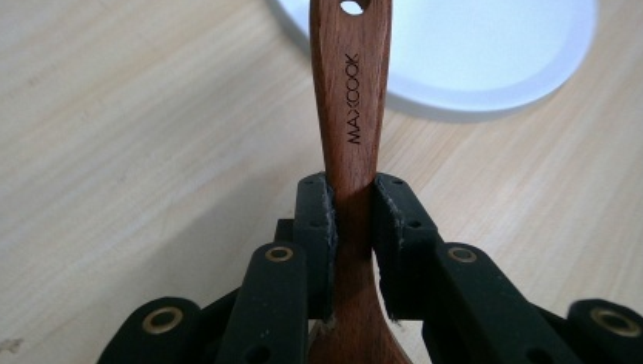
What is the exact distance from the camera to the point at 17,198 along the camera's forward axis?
0.419ft

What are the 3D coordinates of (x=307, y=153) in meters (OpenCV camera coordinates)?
(-0.006, -0.013, 0.154)

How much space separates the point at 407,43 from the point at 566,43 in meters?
0.098

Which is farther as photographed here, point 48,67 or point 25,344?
point 48,67

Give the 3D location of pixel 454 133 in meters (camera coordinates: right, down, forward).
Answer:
(0.068, -0.025, 0.172)

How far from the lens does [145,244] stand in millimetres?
132

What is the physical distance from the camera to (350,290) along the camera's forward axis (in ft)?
0.299

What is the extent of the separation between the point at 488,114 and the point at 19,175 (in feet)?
0.693

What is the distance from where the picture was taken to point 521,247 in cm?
16.3

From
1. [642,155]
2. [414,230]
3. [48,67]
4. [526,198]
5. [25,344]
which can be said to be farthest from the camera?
[642,155]

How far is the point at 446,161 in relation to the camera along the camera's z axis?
0.167 meters

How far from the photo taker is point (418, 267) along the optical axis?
0.076 m

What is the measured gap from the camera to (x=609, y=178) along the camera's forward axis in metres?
0.183

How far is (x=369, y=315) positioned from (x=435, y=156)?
0.331 feet

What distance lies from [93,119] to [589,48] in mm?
278

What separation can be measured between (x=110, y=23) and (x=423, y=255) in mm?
170

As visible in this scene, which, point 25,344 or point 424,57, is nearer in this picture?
point 25,344

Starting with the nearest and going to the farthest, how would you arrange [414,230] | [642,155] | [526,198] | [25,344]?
[414,230] < [25,344] < [526,198] < [642,155]

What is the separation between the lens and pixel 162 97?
0.486ft

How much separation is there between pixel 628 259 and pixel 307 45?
0.197 m

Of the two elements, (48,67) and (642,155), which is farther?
(642,155)

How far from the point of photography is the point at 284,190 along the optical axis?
0.148m

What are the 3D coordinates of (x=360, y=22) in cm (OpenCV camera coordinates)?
(1.0, -4.0, 8.2)
